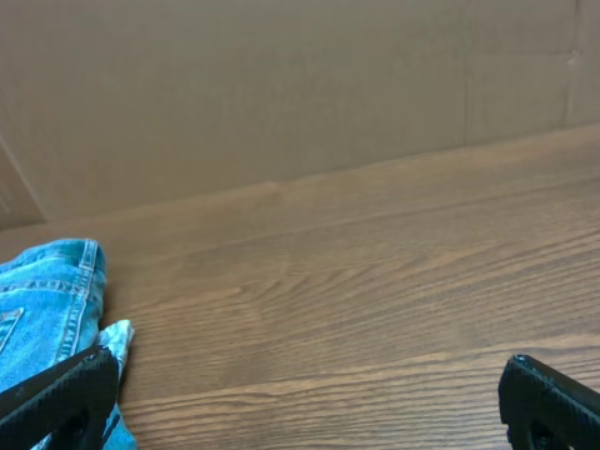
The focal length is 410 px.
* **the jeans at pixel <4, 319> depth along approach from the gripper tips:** 17.0 centimetres
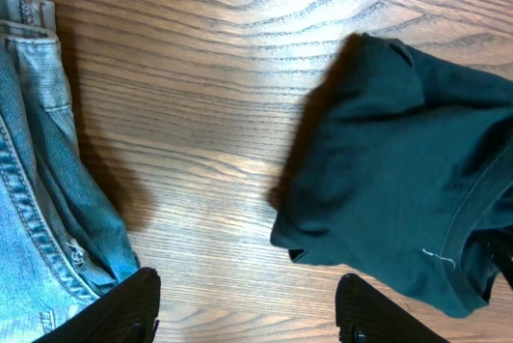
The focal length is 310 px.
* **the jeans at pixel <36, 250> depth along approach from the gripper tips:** 6.9 centimetres
